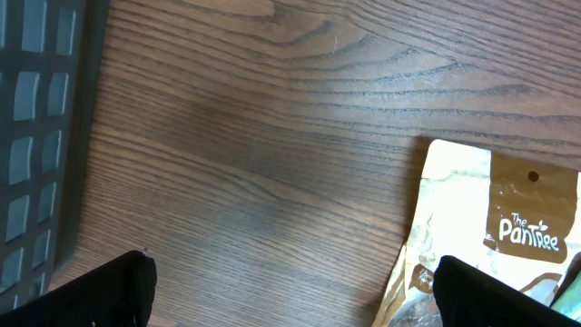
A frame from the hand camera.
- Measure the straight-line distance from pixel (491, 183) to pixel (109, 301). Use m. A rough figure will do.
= 0.22
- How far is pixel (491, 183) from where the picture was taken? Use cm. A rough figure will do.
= 20
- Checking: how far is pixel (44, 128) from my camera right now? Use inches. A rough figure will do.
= 7
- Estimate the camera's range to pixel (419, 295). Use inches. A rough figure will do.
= 9
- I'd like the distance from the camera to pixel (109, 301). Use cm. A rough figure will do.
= 8
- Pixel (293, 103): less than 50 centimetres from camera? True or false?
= True
